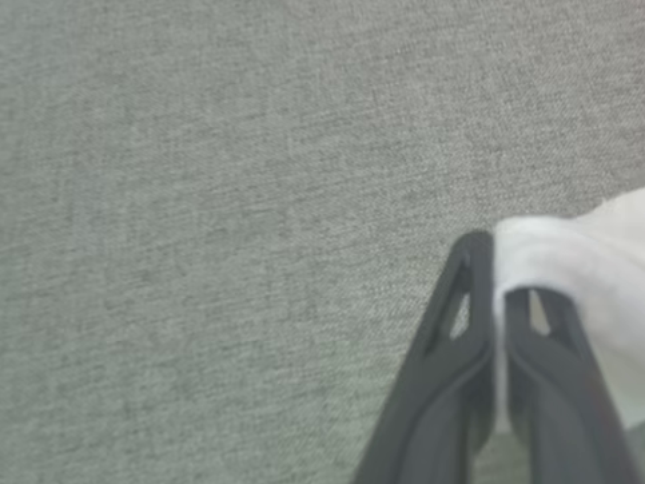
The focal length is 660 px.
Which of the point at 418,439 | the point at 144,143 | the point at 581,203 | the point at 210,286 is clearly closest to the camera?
the point at 418,439

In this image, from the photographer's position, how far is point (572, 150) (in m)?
0.155

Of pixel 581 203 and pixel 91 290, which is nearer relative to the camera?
pixel 581 203

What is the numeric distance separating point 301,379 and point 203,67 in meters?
0.099

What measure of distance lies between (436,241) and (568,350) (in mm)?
82

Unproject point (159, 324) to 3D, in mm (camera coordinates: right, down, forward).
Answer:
(-36, 19, 171)

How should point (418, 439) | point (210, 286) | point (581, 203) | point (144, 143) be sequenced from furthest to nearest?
point (144, 143) > point (210, 286) > point (581, 203) > point (418, 439)

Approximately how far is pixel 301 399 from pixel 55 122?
11.3cm

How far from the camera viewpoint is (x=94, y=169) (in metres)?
0.198

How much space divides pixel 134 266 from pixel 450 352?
0.117 meters

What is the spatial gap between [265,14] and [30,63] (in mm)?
72

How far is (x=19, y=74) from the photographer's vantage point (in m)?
0.225

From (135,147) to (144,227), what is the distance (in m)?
0.026

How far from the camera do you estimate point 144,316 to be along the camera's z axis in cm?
17.3

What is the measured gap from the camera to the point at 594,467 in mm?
61

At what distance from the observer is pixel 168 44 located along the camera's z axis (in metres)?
0.213

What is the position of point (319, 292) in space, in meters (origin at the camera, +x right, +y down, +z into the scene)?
(0.000, 0.012, 0.161)

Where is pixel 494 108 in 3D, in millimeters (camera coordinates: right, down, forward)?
(44, -35, 167)

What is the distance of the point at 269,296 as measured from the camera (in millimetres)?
165

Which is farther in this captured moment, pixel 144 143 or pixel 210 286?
pixel 144 143

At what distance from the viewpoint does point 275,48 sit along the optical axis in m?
0.199

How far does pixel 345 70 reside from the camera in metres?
0.188

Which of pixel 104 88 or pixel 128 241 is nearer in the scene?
pixel 128 241
